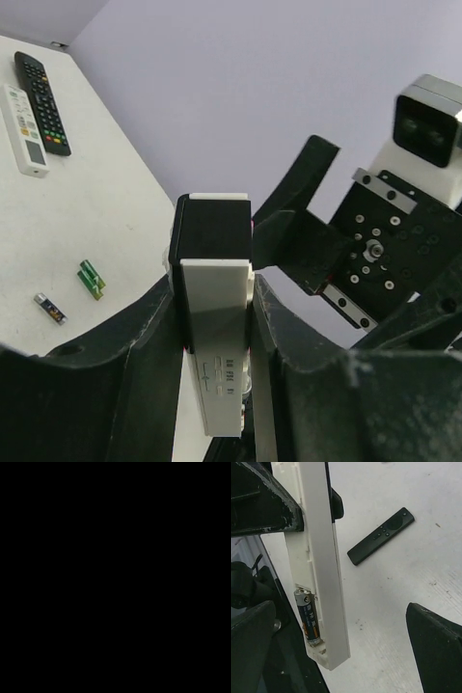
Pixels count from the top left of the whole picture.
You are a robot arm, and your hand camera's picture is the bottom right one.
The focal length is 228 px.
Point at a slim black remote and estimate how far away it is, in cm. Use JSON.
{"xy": [381, 536], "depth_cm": 45.5}
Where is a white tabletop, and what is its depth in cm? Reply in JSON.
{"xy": [461, 510], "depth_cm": 40.0}
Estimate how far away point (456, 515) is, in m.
0.401
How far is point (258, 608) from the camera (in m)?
0.126
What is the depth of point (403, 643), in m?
0.374
